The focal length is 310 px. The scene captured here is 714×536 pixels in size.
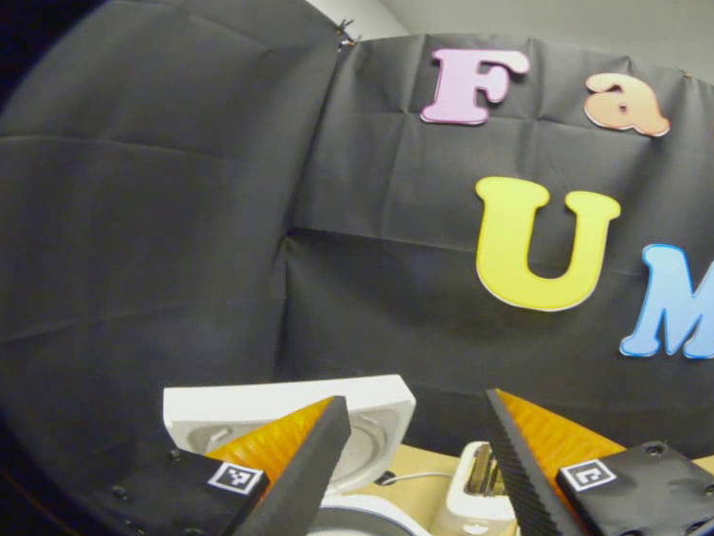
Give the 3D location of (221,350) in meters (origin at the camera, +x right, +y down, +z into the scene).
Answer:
(-0.378, 0.249, 0.752)

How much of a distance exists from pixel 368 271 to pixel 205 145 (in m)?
0.56

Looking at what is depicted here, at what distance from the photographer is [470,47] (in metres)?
0.68

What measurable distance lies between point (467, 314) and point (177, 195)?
75.9 cm

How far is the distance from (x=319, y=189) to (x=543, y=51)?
854 mm

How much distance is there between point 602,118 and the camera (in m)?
0.52

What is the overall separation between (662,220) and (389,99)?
34.17 inches

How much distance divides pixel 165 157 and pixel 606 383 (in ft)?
3.99

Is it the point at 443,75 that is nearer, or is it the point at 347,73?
the point at 443,75

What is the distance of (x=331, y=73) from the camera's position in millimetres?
830

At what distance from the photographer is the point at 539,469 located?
2.49 inches

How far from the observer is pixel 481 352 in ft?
2.24

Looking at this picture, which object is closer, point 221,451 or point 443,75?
point 221,451

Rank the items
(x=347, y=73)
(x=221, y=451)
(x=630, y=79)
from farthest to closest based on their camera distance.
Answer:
(x=347, y=73) > (x=630, y=79) > (x=221, y=451)

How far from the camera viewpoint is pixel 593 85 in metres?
0.51

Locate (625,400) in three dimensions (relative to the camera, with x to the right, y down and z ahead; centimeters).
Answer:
(66.7, 40.5, 48.8)

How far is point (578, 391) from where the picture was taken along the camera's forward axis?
56.4cm

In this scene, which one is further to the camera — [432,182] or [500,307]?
[432,182]

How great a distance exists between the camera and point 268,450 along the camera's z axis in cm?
9.2

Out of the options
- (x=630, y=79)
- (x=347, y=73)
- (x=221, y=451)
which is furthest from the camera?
(x=347, y=73)

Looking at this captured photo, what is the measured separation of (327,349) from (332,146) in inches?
26.47

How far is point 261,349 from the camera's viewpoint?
858 mm

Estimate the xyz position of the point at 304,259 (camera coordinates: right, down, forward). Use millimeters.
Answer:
(-154, -26, 886)
